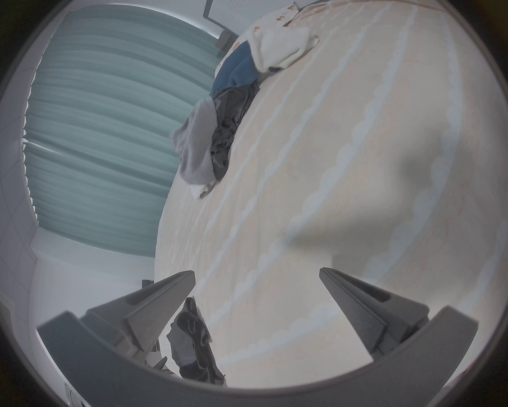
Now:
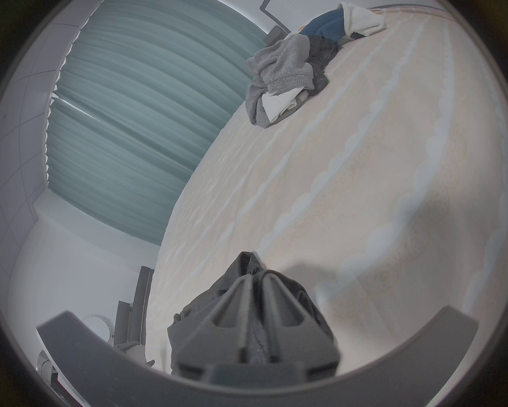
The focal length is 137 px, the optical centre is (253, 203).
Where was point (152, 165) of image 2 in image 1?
[131, 188]
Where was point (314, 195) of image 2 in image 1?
[205, 280]
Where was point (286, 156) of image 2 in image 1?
[200, 243]
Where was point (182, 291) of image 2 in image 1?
hidden
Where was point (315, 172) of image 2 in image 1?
[206, 267]
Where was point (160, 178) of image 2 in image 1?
[141, 198]
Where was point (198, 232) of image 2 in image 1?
[174, 269]
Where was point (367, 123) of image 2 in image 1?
[225, 246]
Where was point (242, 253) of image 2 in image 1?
[186, 298]
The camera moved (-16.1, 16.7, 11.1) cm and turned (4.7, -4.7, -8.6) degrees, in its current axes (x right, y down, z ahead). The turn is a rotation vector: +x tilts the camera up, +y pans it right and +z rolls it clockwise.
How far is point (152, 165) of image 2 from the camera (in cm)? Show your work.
Same point in image 1: (131, 188)
Lens distortion: too large to triangulate
Depth ≈ 136.7 cm
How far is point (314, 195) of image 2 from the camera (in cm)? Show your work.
Same point in image 1: (205, 280)
Lens distortion: too large to triangulate
Depth ≈ 12.9 cm
